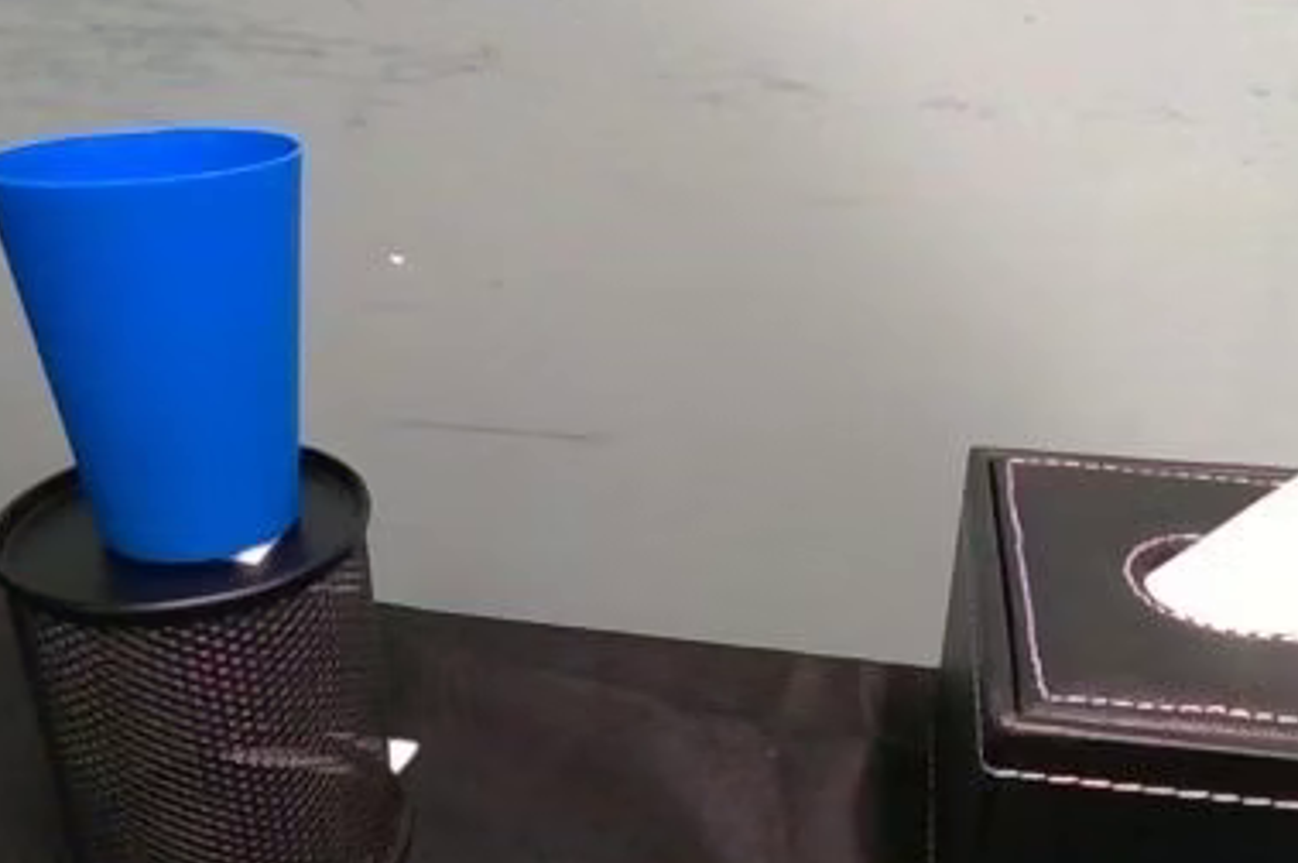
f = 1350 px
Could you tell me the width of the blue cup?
2.0 in
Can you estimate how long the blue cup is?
3.7 in
